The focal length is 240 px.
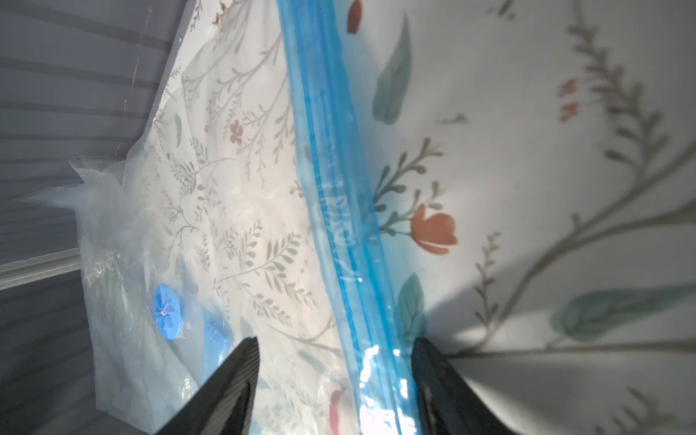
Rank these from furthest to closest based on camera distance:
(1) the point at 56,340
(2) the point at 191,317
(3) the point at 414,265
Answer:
(1) the point at 56,340 > (2) the point at 191,317 > (3) the point at 414,265

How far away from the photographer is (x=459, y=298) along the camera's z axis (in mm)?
82

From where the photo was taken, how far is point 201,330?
0.829 ft

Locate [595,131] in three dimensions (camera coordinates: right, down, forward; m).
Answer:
(0.059, -0.018, 0.055)

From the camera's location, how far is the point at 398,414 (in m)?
0.102

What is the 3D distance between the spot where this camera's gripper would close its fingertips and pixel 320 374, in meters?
0.057

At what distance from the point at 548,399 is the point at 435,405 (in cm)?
3.2

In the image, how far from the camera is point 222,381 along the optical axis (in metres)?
0.071

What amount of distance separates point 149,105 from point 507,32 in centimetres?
34.4

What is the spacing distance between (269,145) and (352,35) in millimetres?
64

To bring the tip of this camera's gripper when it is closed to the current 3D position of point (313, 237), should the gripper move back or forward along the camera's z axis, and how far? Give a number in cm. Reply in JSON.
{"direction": "forward", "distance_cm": 2.5}

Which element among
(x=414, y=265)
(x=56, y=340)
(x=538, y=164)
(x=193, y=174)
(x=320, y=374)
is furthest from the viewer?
(x=56, y=340)

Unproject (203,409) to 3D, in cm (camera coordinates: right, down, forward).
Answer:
(-3.4, 4.6, 6.2)

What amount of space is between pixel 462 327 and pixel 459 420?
0.027 meters

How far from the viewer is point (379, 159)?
0.298 ft

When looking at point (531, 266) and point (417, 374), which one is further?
point (417, 374)

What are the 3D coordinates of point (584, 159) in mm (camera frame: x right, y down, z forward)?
(58, -12, 57)

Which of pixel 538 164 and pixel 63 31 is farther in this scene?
pixel 63 31

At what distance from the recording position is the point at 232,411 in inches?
2.99

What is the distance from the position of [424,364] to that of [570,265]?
0.051 m

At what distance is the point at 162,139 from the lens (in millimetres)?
229

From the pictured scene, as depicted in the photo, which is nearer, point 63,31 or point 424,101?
point 424,101

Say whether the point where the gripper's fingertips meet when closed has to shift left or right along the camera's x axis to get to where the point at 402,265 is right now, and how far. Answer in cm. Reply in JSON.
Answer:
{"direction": "right", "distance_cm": 2.4}

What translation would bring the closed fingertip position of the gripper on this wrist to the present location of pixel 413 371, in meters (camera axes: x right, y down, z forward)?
(0.029, 0.007, 0.001)

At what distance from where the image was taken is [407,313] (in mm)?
95

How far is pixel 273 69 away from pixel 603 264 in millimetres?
136

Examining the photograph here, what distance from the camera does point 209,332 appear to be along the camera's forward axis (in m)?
0.235
